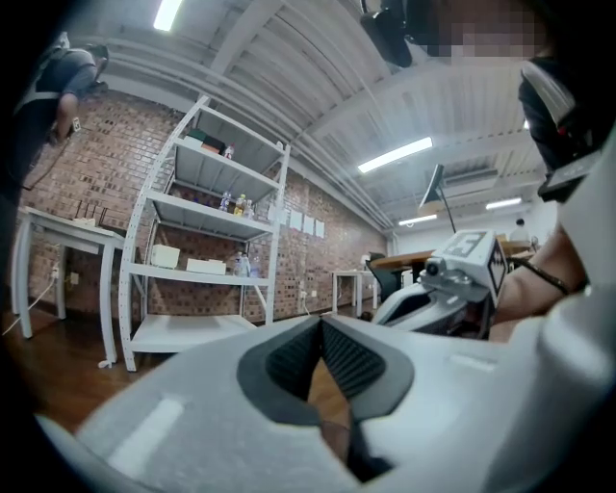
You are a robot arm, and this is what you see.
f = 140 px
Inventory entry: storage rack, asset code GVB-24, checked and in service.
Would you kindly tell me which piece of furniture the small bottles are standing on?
The small bottles are on the white shelving unit.
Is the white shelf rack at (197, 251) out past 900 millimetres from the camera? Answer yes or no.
yes
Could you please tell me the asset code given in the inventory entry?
GVB-24
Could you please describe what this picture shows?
It is a wide-angle view past a gripper's dark ridged jaws into a room with brick walls, a white metal shelving unit, tables, people and bright ceiling lights.
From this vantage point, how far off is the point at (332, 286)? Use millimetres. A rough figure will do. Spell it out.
two thousand four hundred twenty-four millimetres
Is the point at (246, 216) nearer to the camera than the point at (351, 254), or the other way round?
the point at (246, 216)
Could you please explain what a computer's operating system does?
An operating system manages a computer's hardware and lets other programs run on it.
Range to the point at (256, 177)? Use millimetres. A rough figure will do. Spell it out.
one thousand twenty-nine millimetres
